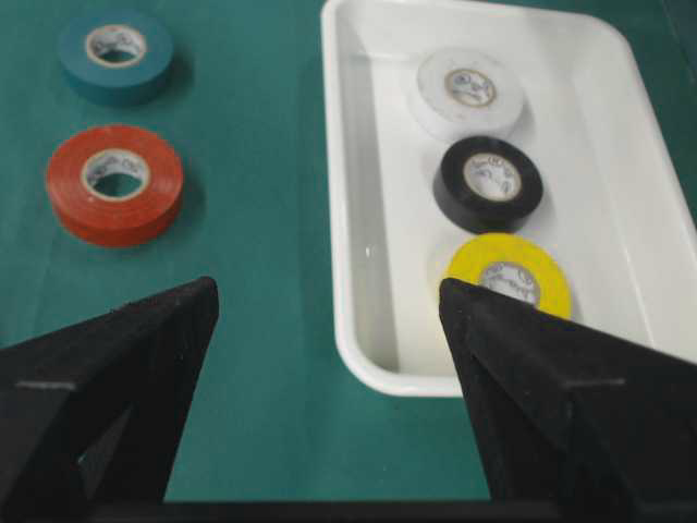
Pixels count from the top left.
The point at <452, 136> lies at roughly 0.47 metres from the camera.
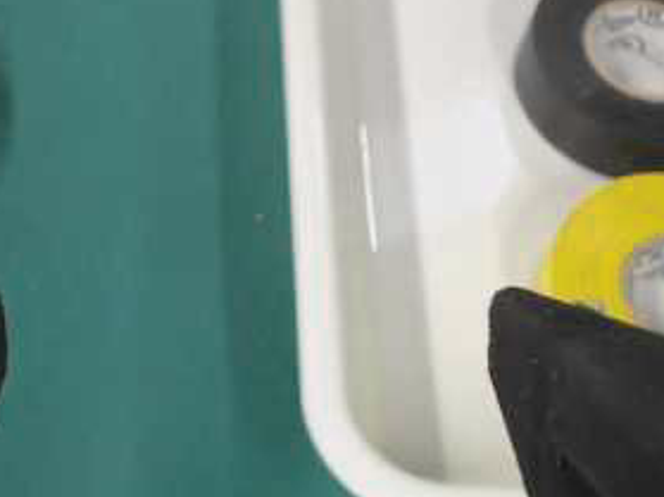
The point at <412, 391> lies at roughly 0.39 metres from the camera.
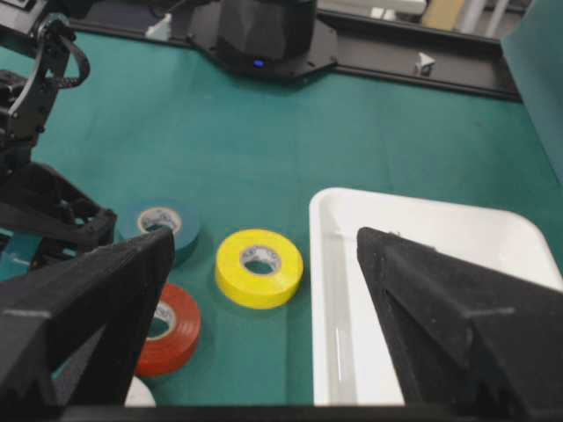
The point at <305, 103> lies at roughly 0.69 metres from the camera.
